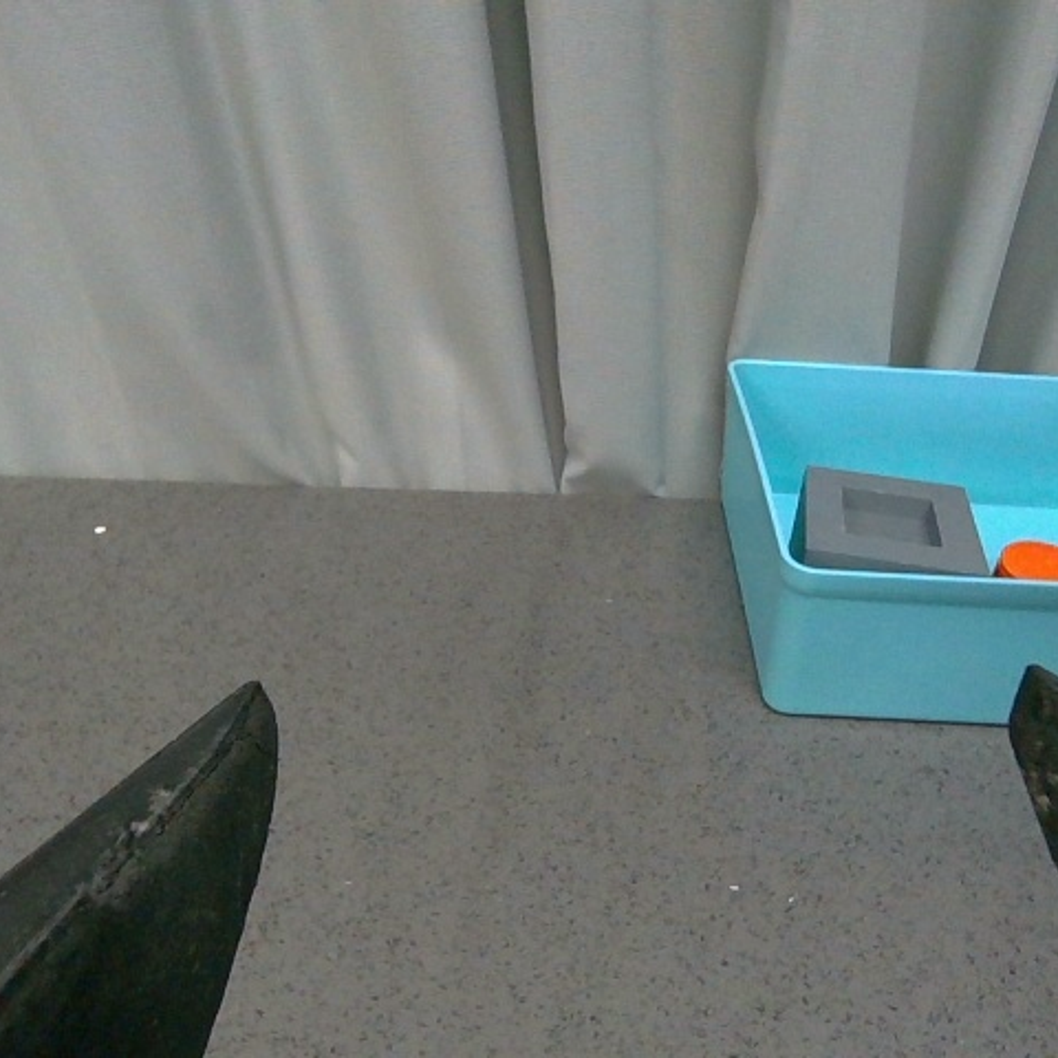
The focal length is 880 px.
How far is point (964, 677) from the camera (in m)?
0.440
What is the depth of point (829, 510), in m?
0.478
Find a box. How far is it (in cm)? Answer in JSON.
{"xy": [847, 640], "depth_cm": 42.8}
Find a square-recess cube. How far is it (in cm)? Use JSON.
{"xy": [882, 523], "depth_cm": 48.5}
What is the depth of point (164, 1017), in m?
0.075
